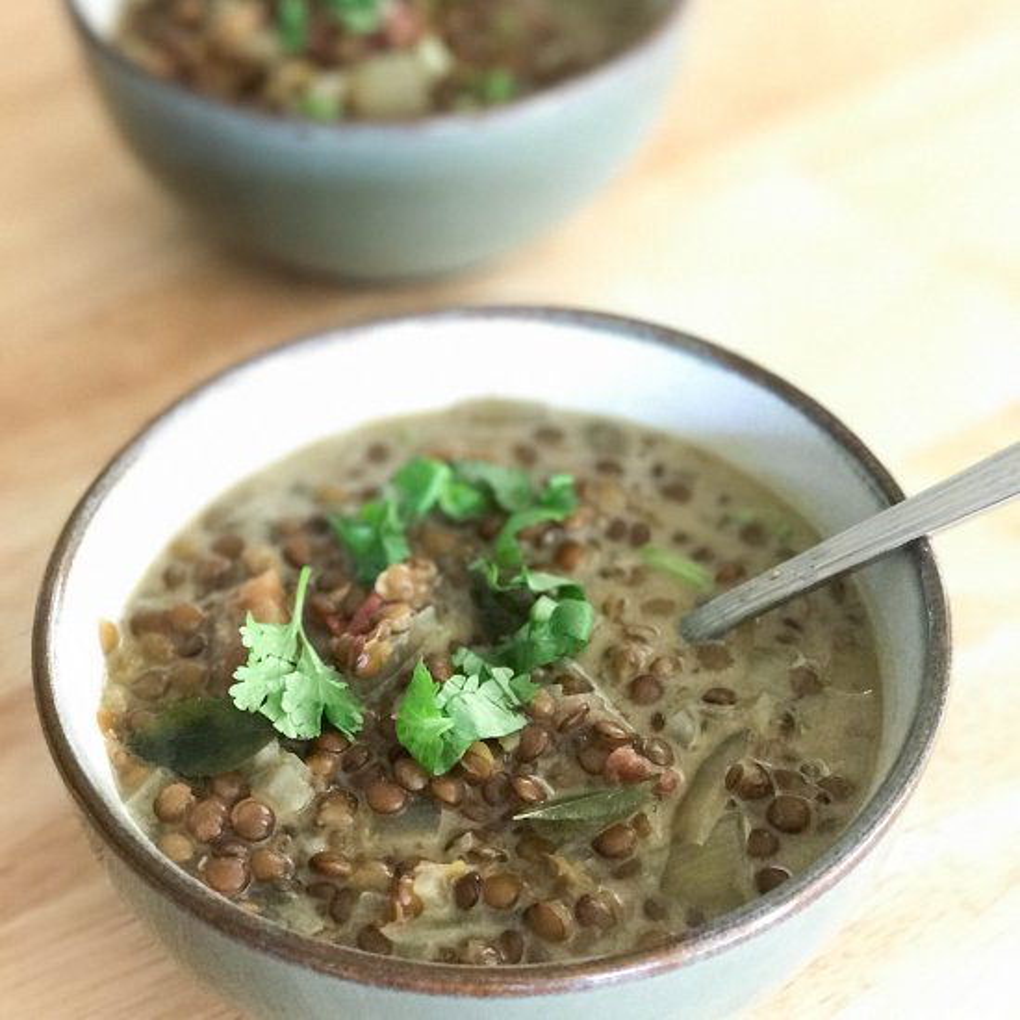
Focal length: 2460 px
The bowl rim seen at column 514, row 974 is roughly 13.5 cm across.
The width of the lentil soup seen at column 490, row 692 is 13.3 cm.
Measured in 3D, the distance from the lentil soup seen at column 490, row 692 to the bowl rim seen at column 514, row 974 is 6.8 cm.
